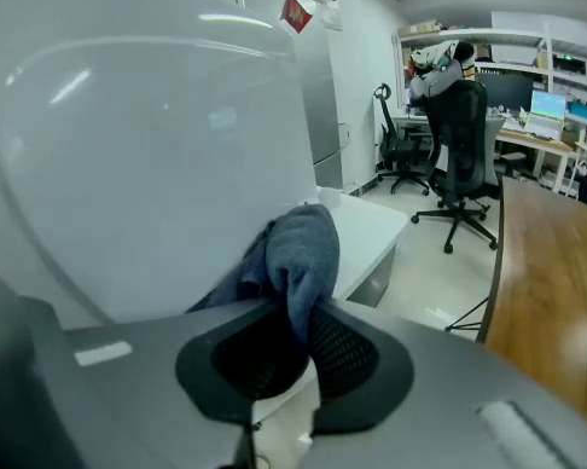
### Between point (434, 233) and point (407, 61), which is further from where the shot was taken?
Point (407, 61) is more distant.

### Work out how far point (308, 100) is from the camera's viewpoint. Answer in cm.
67.6 centimeters or so.

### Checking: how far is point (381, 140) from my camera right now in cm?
Estimated at 179.8 centimeters.

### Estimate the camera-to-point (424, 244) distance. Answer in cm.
113.2 centimeters, roughly.

